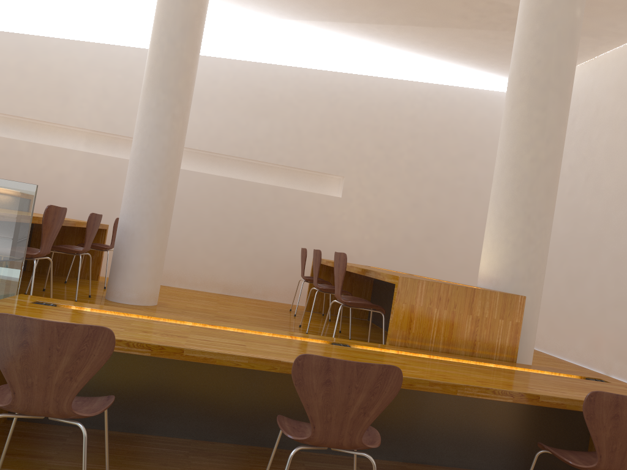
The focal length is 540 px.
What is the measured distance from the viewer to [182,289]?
20.6 ft

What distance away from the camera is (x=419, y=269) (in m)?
6.80

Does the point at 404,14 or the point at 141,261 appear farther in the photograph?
the point at 404,14

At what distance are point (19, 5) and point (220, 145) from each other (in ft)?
9.11

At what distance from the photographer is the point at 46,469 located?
2.19m

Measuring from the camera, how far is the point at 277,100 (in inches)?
258

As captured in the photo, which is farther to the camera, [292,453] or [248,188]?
[248,188]

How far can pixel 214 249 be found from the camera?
643cm

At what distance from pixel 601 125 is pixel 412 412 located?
405 centimetres

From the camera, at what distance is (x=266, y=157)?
6.53 meters

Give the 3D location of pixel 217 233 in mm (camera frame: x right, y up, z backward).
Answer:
(-1135, 18, -6432)

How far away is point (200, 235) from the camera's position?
21.0ft

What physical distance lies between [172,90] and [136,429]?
2848mm

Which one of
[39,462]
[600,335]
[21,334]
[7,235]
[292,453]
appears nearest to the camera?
[21,334]

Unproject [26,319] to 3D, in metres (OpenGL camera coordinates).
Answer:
(-0.89, -0.26, -1.69)

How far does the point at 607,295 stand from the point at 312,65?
418 centimetres

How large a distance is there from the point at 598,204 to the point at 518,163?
2.25m

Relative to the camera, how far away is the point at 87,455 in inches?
93.8

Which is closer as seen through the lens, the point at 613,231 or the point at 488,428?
the point at 488,428

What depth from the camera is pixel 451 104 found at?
6.88 m

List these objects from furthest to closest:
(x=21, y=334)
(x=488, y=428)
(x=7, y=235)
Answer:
(x=488, y=428), (x=7, y=235), (x=21, y=334)

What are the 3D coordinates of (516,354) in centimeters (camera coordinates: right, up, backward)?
(115, -68, -308)

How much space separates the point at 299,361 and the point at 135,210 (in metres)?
3.06
